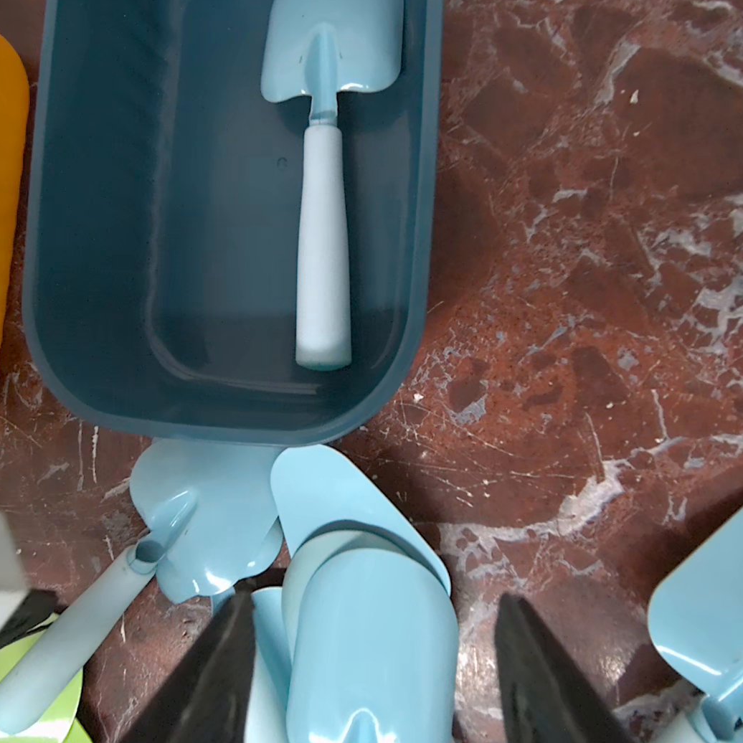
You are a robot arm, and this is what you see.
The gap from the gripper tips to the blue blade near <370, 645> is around 5.0 inches.
